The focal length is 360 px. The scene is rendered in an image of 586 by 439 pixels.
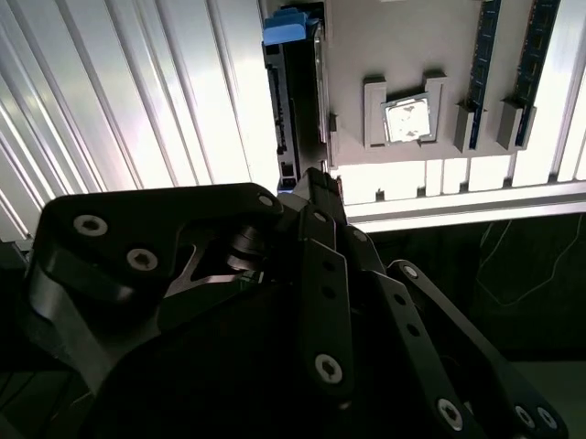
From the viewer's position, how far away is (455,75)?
287 mm

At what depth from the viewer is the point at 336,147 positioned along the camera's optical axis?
0.316 m

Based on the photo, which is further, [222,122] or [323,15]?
[222,122]

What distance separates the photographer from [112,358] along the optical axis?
0.214 ft

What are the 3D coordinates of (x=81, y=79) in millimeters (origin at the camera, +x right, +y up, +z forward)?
(-184, 122, 313)

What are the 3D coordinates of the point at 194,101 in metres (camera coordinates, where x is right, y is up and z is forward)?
(-0.086, 0.103, 0.318)

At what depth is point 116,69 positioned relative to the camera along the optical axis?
1.008 ft

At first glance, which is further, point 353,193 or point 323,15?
point 353,193

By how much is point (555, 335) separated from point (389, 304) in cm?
195.1

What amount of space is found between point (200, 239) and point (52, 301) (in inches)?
1.42

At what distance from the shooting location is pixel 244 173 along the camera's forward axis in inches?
13.92

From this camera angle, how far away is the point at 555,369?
159.2 centimetres

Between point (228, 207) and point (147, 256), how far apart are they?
0.031 metres

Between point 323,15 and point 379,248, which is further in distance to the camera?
point 379,248

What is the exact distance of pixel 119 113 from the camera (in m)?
0.329

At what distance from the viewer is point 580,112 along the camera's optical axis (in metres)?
0.302

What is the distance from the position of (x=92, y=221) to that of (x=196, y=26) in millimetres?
263
